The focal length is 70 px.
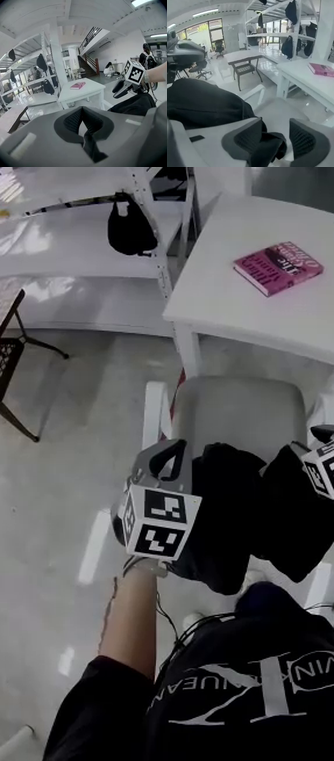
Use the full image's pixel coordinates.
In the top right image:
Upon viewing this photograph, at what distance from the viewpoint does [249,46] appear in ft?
7.65

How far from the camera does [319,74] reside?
0.31 metres

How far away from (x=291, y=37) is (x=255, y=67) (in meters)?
1.04

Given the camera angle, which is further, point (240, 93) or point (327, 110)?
point (240, 93)

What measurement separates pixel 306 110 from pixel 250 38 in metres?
2.92

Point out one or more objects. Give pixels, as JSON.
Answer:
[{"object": "clothing", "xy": [201, 99]}]

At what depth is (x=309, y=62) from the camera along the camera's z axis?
520 millimetres

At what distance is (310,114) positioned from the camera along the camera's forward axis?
0.79 meters

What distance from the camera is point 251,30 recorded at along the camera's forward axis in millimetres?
4151

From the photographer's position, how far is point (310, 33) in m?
0.95

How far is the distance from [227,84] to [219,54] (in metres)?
3.51

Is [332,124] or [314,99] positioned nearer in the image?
[332,124]

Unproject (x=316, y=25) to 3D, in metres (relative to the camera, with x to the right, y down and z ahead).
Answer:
(1.345, -1.402, 0.817)

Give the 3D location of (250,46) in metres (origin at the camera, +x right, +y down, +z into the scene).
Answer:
(-0.065, -1.201, 2.223)

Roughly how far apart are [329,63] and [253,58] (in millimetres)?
1235

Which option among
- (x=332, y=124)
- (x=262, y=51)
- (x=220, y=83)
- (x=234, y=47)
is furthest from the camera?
(x=234, y=47)

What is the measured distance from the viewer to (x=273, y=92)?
4.491 ft

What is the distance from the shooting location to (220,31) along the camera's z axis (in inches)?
170.20
